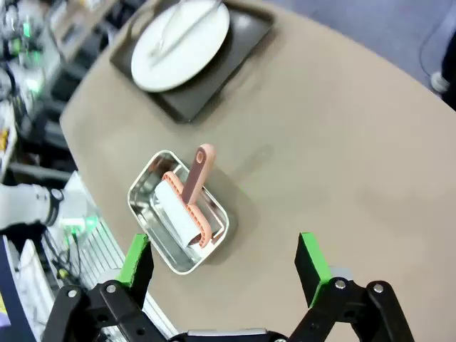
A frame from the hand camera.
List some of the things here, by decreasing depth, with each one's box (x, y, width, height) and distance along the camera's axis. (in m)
1. silver fork: [150, 0, 72, 66], 0.544 m
2. white plate: [131, 0, 98, 92], 0.502 m
3. dark gray tray: [110, 0, 164, 123], 0.462 m
4. metal tray: [128, 150, 105, 125], 0.454 m

